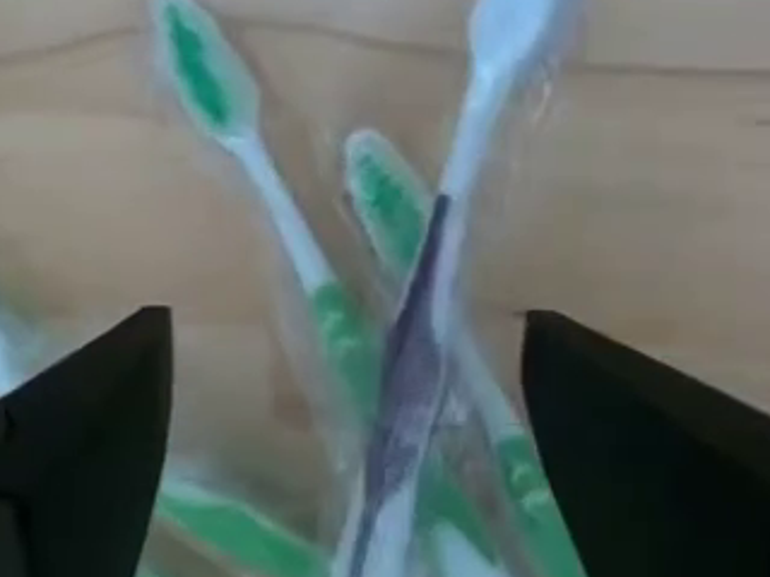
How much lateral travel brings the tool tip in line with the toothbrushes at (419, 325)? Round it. I need to move sideways to line up with the toothbrushes at (419, 325), and the move is 0.02 m to the right.
